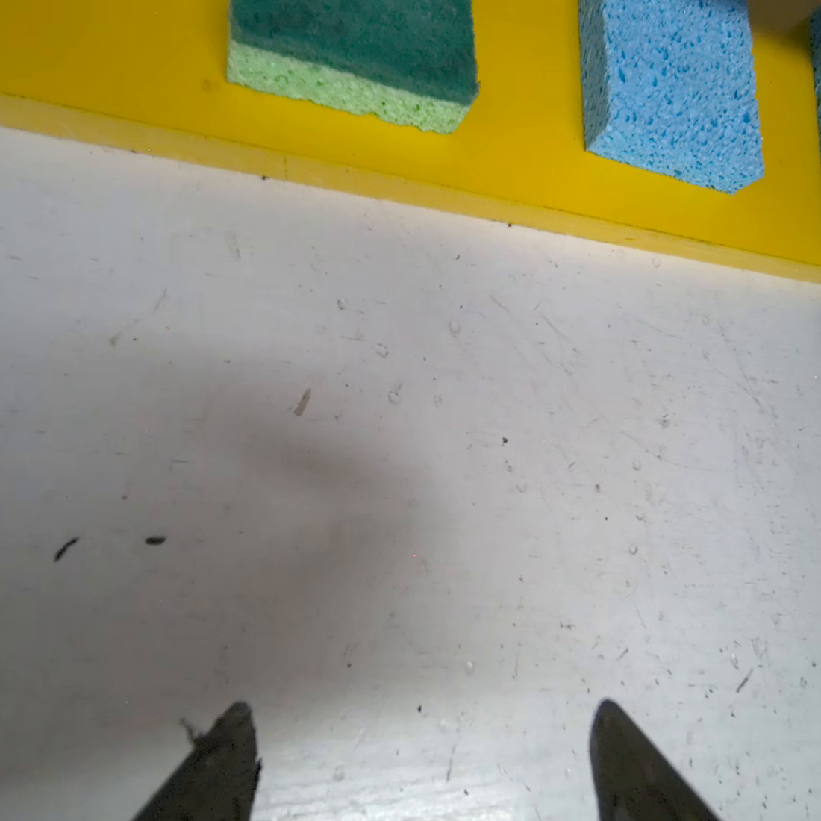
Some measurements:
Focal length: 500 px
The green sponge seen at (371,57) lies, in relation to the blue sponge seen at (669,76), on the left side of it in the image.
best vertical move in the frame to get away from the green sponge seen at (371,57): down
